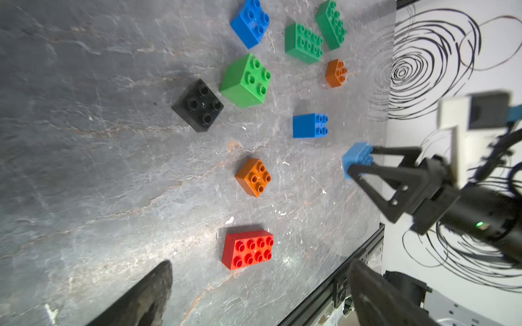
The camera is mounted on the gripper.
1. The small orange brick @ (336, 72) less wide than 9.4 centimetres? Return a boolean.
true
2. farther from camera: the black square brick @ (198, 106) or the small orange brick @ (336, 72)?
small orange brick
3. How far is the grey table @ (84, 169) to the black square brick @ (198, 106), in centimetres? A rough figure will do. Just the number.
9
